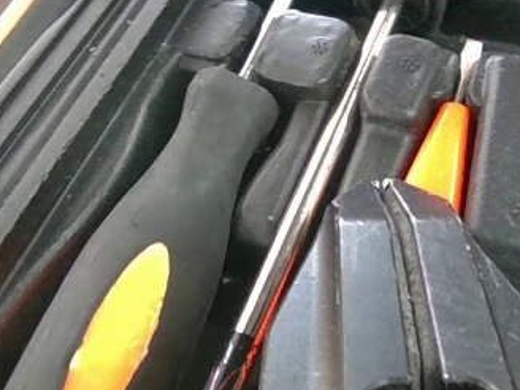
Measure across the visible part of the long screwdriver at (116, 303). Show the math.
True size: about 2.2 cm
Endpoints: (66, 277), (194, 343)
Apparent size = sqrt((194 - 66)^2 + (343 - 277)^2) = 144 px
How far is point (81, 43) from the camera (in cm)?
12.2
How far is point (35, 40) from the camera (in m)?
0.13
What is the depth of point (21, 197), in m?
0.10
